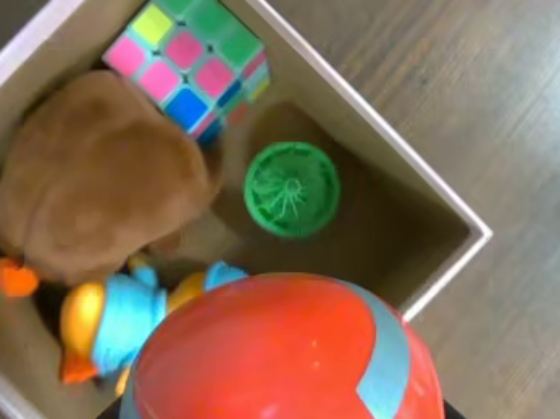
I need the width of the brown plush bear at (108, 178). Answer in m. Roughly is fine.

0.08 m

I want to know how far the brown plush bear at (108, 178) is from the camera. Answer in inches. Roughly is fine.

9 in

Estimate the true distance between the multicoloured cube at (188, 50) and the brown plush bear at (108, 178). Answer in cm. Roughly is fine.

7 cm

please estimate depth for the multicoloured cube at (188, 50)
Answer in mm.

248 mm

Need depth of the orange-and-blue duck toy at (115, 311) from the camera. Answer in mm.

253 mm

